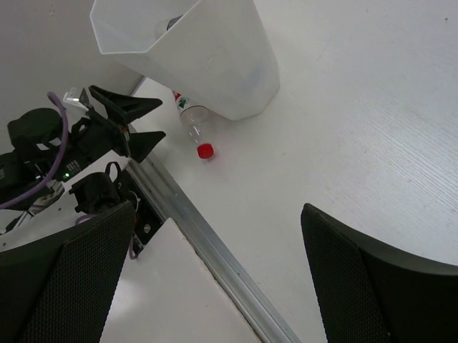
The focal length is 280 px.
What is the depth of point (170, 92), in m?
0.698
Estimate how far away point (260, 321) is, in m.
0.479
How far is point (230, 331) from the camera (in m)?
0.495
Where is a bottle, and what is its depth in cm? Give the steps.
Pixel: (196, 121)
Endpoints: (184, 128), (211, 115)
Apparent span = √((211 - 184)² + (128 - 115)²) = 30 px
Real span ≈ 6.5 cm
Distance from the camera = focal length · real span / apparent span = 280 · 6.5 / 30 = 60.7 cm
